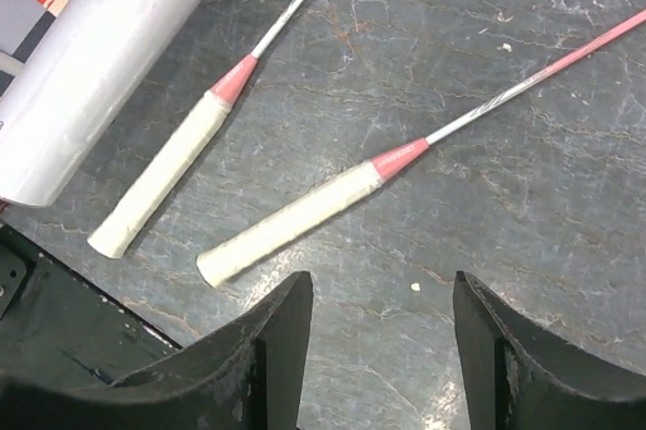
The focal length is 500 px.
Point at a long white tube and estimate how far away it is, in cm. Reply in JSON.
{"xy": [123, 15], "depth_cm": 29.2}
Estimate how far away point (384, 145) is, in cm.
40.2
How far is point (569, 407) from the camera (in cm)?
5.7
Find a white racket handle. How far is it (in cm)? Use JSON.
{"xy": [111, 238], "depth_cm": 40.9}
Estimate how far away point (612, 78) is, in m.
0.378
